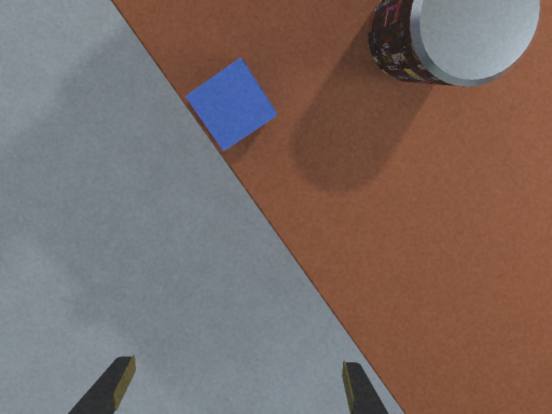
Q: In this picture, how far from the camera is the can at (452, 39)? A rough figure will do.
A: 0.24 m.
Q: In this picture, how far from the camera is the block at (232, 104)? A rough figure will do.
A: 0.31 m.
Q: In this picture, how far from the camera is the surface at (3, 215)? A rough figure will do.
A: 1.00 m.
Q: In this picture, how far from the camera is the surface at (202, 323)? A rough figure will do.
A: 1.10 m.
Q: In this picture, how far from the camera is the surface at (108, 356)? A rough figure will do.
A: 1.12 m.
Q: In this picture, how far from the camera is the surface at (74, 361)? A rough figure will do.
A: 1.12 m.
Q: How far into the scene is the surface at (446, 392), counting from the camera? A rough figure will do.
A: 0.45 m.
